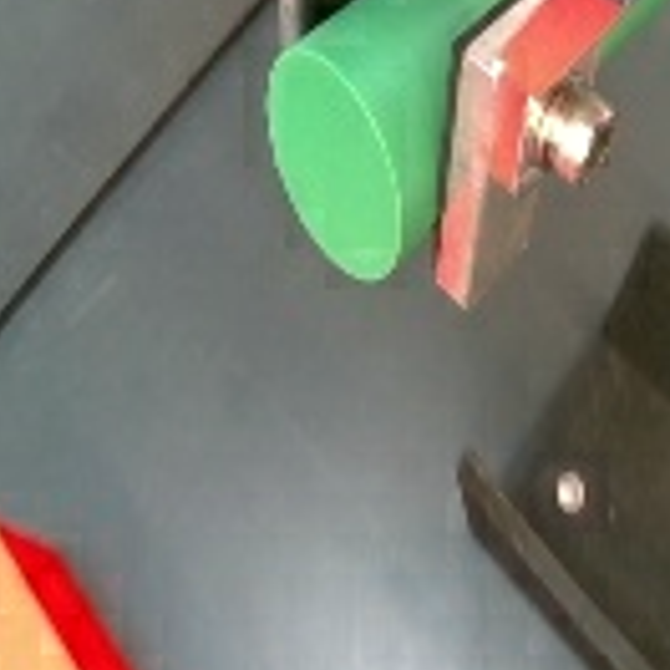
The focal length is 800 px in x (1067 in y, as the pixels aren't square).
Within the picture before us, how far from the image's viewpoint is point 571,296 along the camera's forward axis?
321mm

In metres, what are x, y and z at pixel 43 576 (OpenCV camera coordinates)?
(-0.111, 0.069, 0.304)

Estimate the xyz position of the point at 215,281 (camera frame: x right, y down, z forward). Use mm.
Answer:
(-53, -18, 358)

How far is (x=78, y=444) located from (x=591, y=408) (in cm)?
21.6

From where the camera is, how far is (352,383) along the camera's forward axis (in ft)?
1.086

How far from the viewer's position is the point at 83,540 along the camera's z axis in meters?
0.337

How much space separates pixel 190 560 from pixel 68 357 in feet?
0.315

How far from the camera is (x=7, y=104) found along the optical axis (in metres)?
0.356

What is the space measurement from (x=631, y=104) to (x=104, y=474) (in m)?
0.257

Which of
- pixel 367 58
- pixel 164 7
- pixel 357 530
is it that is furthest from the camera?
pixel 164 7

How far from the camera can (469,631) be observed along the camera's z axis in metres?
0.293

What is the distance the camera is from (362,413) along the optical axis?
1.070 feet

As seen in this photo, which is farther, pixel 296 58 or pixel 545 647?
pixel 545 647

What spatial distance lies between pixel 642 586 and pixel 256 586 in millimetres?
145

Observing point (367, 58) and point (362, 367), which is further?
point (362, 367)

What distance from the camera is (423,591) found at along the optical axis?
30.1 centimetres

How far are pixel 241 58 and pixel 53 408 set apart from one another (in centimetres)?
15.3

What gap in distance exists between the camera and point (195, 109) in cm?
38.8

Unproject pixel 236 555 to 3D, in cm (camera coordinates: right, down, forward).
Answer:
(-4.0, 6.7, 32.1)

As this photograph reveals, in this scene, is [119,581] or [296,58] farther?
[119,581]

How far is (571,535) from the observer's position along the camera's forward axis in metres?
0.288

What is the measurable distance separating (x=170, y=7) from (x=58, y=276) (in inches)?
4.28

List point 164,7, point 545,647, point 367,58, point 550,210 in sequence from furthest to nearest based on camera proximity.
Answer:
point 164,7 > point 550,210 > point 545,647 > point 367,58
